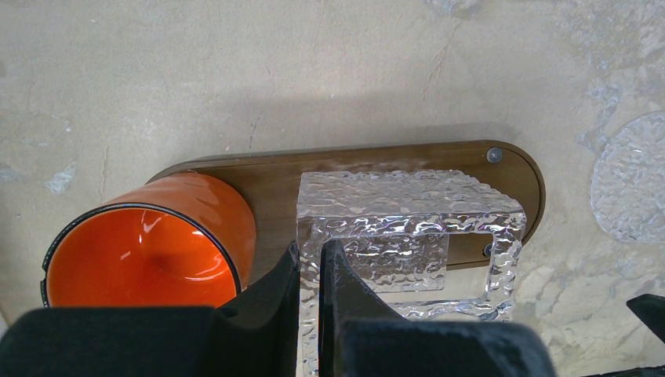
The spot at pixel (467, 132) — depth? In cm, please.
27.0
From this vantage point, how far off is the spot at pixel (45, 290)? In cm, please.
14.9
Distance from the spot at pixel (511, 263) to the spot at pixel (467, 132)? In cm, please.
14.5
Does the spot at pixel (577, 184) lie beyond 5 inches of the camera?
Yes.
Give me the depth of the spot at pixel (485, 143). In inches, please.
9.7
